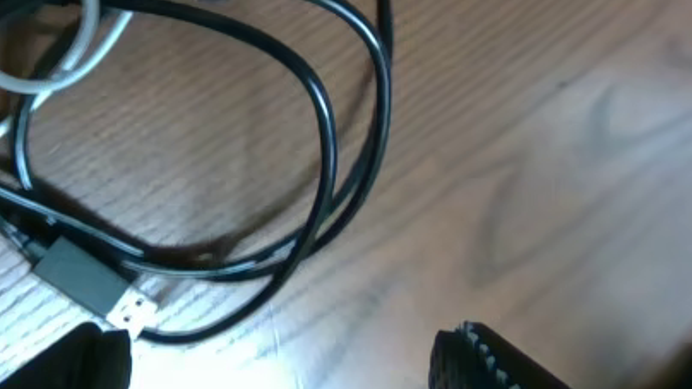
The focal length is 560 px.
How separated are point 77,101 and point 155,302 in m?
0.073

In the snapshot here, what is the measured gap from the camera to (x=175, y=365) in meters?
0.198

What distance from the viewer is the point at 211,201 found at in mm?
194

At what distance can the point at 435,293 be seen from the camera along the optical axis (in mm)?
261

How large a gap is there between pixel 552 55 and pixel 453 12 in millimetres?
66

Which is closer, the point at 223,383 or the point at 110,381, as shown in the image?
the point at 110,381

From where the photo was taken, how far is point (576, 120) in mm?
293

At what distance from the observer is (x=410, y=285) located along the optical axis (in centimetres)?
25.1

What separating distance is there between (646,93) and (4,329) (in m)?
0.327

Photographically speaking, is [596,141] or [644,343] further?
[644,343]

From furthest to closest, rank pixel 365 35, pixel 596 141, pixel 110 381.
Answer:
pixel 596 141 > pixel 365 35 > pixel 110 381

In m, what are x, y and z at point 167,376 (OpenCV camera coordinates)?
(-0.064, 0.065, 0.197)

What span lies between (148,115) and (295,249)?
0.070m

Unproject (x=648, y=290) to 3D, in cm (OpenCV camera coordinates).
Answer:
(17.8, 5.6, 35.4)

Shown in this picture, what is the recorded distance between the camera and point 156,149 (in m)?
0.179

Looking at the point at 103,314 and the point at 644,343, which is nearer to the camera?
the point at 103,314

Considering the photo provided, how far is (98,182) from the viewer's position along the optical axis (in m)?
0.171

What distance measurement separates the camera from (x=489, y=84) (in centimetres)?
25.5

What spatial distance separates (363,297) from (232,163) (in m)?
0.084

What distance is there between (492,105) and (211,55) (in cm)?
13.5

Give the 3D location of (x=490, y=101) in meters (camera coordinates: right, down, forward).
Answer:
(0.064, -0.042, 0.258)

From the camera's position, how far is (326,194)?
0.195 m

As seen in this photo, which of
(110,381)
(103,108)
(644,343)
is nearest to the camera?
(110,381)
